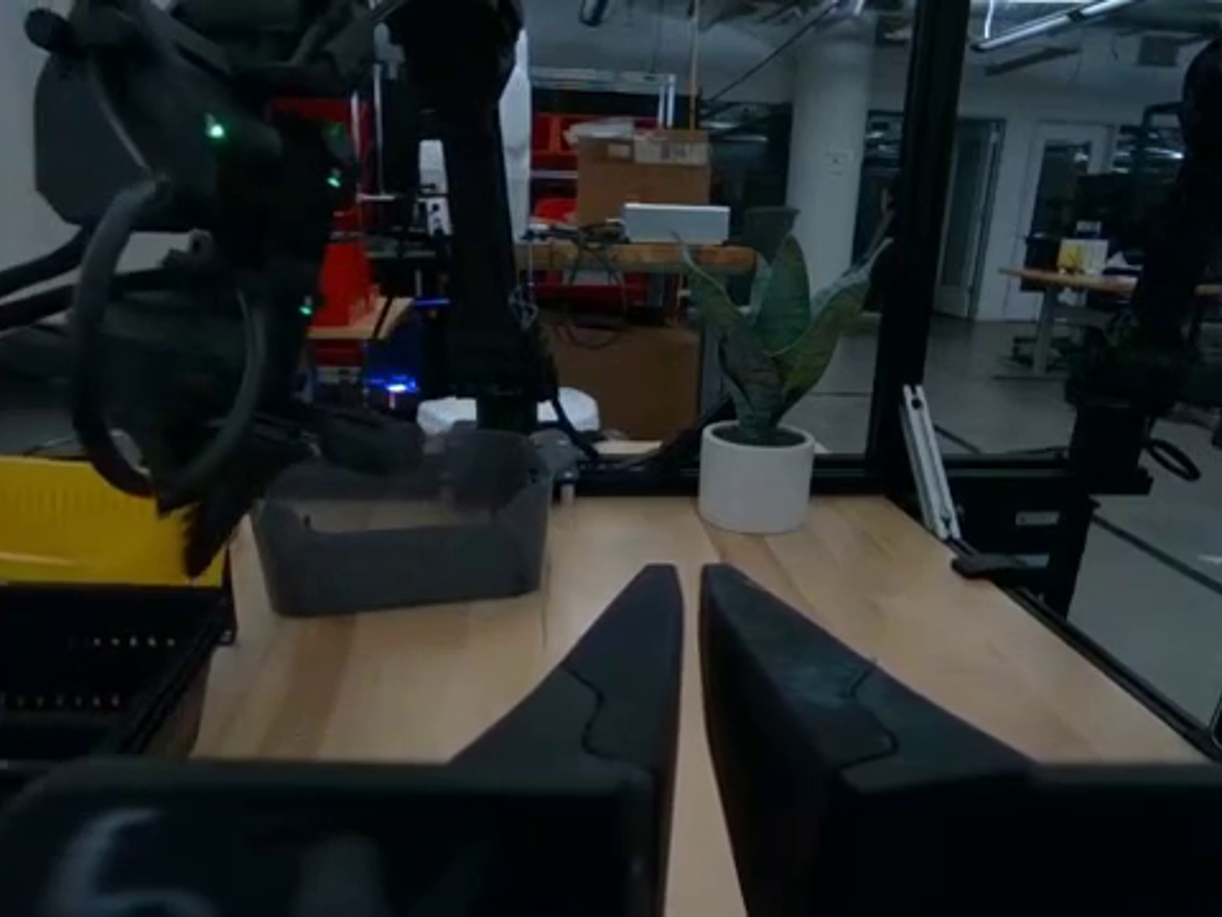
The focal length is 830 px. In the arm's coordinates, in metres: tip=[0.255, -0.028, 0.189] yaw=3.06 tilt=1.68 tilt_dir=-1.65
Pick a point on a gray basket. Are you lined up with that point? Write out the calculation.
Gray basket: pixel (428, 536)
Where the gripper would land if lowered vertically: below the picture
Gap right in the picture: about -0.132 m
Gap up in the picture: about 0.404 m
Picture right, in the arm's axes = (cos(yaw), sin(yaw)) = (cos(3.06), sin(3.06)) = (-0.997, 0.082)
Picture up, in the arm's axes = (-sin(yaw), cos(yaw)) = (-0.082, -0.997)
Move = gap right * picture right + gap up * picture up = -0.132 * (-0.997, 0.082) + 0.404 * (-0.082, -0.997) = (0.098, -0.414) m
Target = tip + move = (0.255, -0.028) + (0.098, -0.414) = (0.353, -0.442) m
Distance to move = sqrt(0.098^2 + (-0.414)^2) = 0.425 m
Lined up (within 0.02 m)? 0.425 >= 0.02, so no
